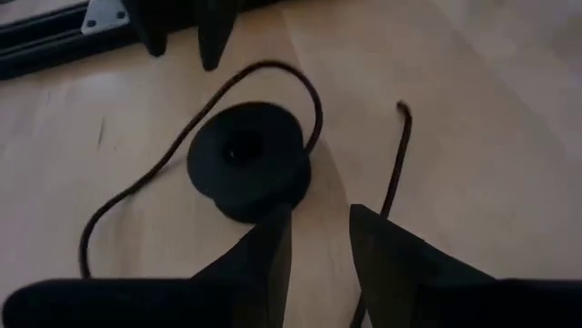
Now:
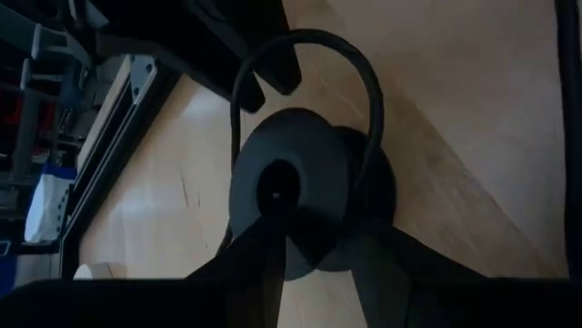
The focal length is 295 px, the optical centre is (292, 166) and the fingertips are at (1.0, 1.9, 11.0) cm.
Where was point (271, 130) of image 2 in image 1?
[250, 111]
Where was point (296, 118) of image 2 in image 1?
[272, 111]
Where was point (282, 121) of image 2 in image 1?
[260, 109]
